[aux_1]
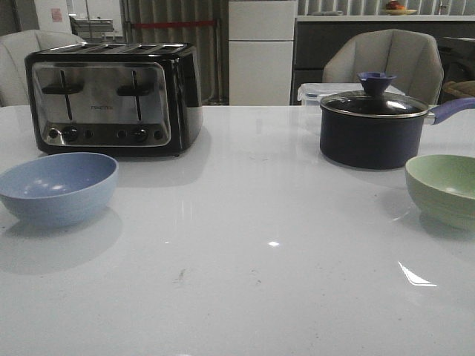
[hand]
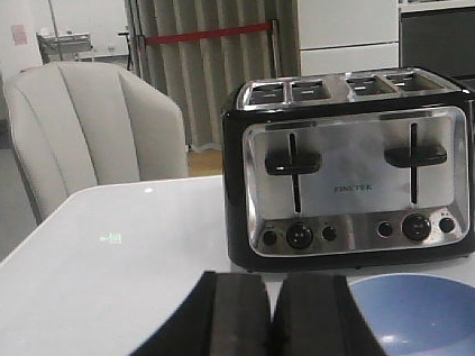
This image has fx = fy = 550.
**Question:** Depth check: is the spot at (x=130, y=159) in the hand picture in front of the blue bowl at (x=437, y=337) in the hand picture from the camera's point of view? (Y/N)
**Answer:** N

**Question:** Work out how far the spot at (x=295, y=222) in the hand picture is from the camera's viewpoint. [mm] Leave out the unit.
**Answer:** 547

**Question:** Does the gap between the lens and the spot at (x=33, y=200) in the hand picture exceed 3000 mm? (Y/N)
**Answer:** N

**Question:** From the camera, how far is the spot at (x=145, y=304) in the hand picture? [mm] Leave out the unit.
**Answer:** 552

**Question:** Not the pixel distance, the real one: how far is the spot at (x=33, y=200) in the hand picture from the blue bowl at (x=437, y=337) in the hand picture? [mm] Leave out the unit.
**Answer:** 1249

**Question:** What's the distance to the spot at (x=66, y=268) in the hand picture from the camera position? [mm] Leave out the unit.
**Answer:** 656

